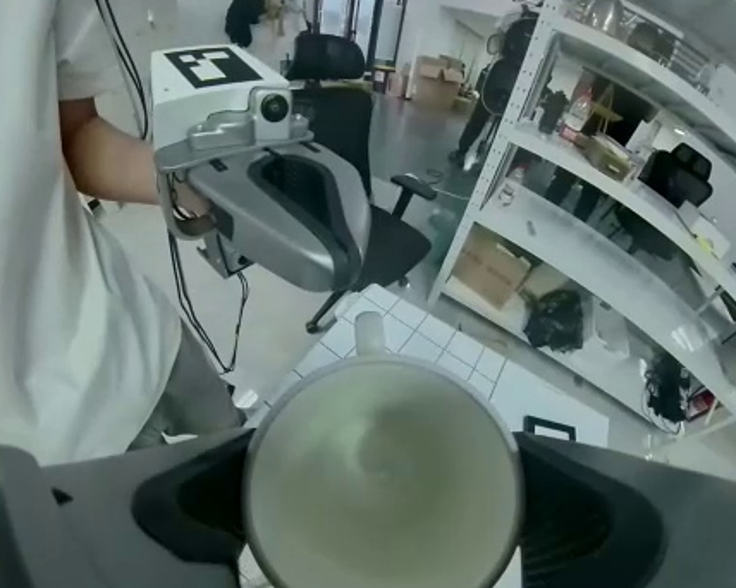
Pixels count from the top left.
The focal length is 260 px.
[request] Depth to the surface at 585,122, please.
[reply] The camera is 69.6cm from the surface at 585,122.
[request] Depth to the surface at 398,289, please.
[reply] Looks like 159.3cm.
[request] camera to the surface at 284,86 distance pls
[reply] 15.4cm.
[request] Work out which of the surface at 566,262 and the surface at 253,310 is closer to the camera.
[reply] It's the surface at 566,262.
[request] What's the distance to the surface at 601,385 from the camera position?
[reply] Approximately 112.0cm.
[request] Distance of the surface at 305,442 from the lens?
[reply] The surface at 305,442 sits about 8.5cm away.
[request] Distance between the surface at 585,122 and the surface at 305,442 please
[reply] Looks like 126.2cm.
[request] What distance separates the surface at 601,385 from the surface at 253,310?
[reply] My estimate is 208.3cm.
